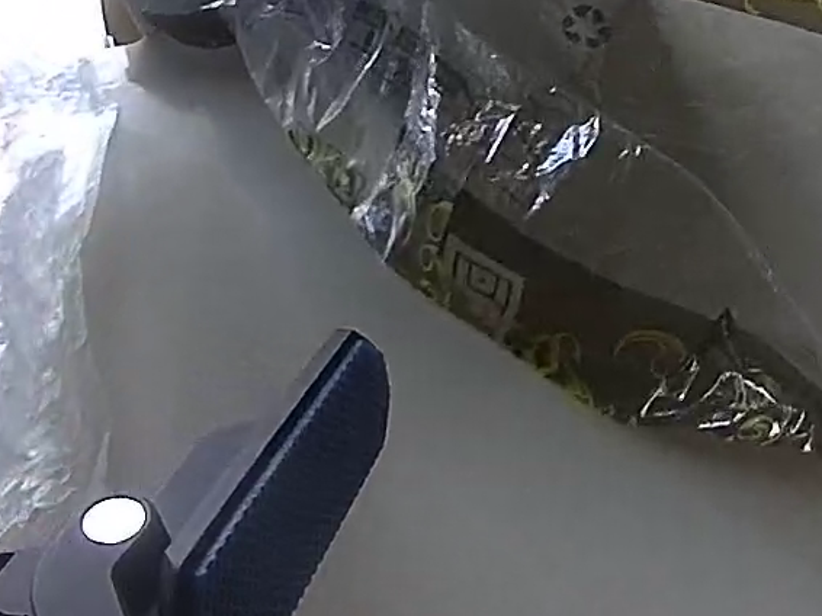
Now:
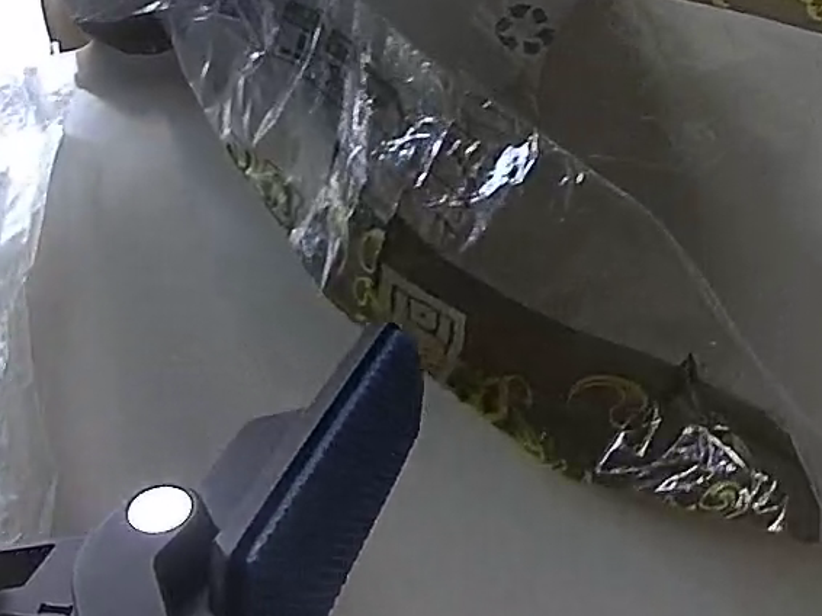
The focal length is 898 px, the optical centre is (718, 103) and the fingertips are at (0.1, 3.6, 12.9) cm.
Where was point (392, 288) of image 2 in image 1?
[456, 255]
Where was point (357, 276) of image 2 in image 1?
[423, 245]
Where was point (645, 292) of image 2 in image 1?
[692, 253]
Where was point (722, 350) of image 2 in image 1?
[760, 302]
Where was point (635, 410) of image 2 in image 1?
[675, 361]
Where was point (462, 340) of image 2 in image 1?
[518, 302]
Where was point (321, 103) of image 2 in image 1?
[388, 92]
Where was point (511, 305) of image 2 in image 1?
[570, 266]
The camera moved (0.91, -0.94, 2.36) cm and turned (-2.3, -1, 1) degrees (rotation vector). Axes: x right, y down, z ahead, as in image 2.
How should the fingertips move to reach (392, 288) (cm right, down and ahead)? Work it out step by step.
Same point in image 1: (456, 255)
Lens distortion: too large to triangulate
Depth by eye ≈ 15.3 cm
Right of the camera ≈ -5.9 cm
Down from the camera ≈ 3.4 cm
Offset = (right, down, depth) − fingertips = (-5.9, 3.4, 15.3) − (0.1, 3.6, 12.9) = (-6.0, -0.2, 2.4) cm
Between the fingers? no
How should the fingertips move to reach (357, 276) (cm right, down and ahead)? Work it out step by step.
Same point in image 1: (423, 245)
Lens distortion: too large to triangulate
Depth by eye ≈ 15.8 cm
Right of the camera ≈ -6.8 cm
Down from the camera ≈ 3.3 cm
Offset = (right, down, depth) − fingertips = (-6.8, 3.3, 15.8) − (0.1, 3.6, 12.9) = (-6.9, -0.3, 2.9) cm
Between the fingers? no
